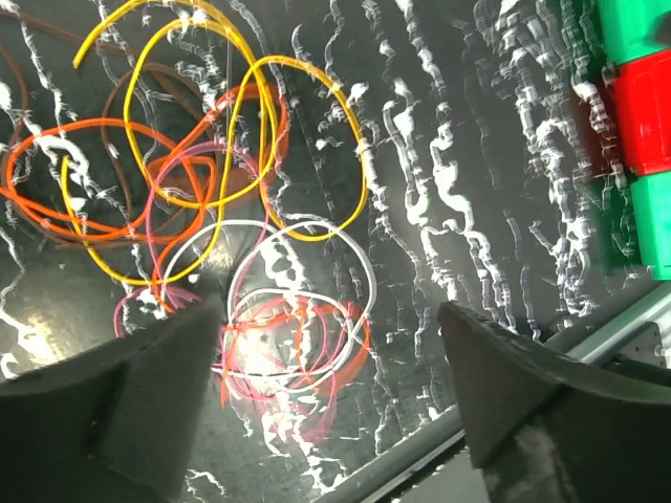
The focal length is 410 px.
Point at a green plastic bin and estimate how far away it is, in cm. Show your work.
Pixel: (651, 191)
Edge pixels: (651, 175), (651, 266)
Size in the image = 266 − 175 = 91 px
Physical size ≈ 10.5 cm
Distance = focal length × physical size / size in the image = 410 × 10.5 / 91 = 47.3 cm
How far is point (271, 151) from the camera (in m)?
0.297
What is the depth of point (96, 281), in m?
0.251
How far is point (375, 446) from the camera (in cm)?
33.8
